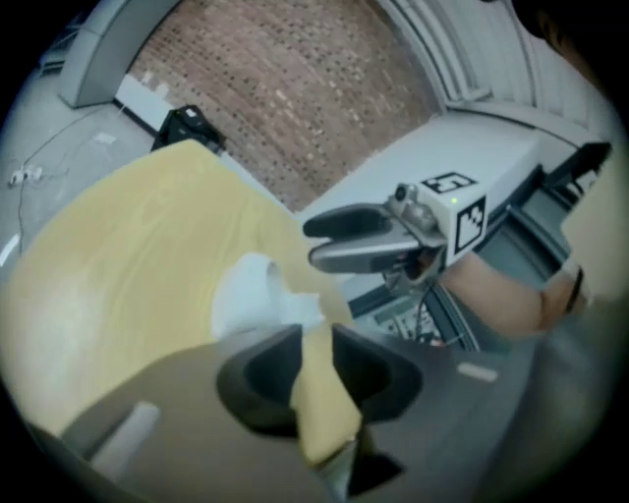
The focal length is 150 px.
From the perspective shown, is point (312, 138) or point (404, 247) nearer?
point (404, 247)

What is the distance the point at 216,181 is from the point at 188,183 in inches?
3.15

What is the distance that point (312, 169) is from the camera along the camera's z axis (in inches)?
55.23

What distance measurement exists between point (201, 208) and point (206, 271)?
116mm

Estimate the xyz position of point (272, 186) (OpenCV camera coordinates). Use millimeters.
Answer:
(-462, -688, 1458)

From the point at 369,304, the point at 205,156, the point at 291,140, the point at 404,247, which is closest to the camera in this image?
the point at 404,247

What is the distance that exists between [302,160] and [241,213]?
51.72 inches

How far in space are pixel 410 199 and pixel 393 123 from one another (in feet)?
5.747

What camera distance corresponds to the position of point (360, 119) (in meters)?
1.109

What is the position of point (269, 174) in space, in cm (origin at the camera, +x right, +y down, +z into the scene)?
(-47.5, -78.1, 137.0)

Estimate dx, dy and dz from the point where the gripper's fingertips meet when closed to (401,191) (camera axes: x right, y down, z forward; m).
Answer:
(0.086, -0.120, 0.035)

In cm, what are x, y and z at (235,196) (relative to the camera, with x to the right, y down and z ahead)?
(-18.9, -12.7, 31.0)

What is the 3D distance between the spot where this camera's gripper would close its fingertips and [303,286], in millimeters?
277

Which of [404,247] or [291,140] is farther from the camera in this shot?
[291,140]

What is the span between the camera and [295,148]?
1.244 metres

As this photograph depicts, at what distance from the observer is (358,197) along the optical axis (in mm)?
1151

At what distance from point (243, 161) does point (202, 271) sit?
150.3 centimetres

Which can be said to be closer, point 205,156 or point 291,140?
point 205,156

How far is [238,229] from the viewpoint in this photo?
10.63 inches

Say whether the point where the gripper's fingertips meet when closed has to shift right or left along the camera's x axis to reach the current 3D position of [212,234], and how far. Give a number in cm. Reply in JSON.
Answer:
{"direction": "left", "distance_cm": 17.5}

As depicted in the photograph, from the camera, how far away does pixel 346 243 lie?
125mm

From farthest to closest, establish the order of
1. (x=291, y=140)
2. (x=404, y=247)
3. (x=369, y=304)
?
(x=291, y=140), (x=369, y=304), (x=404, y=247)

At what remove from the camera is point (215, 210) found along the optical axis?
23.8 centimetres

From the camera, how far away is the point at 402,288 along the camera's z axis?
6.04 inches

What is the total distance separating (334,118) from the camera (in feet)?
3.576

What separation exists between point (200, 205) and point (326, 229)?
219 mm

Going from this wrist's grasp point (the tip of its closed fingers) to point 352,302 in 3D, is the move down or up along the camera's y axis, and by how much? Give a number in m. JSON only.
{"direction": "down", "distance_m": 0.297}
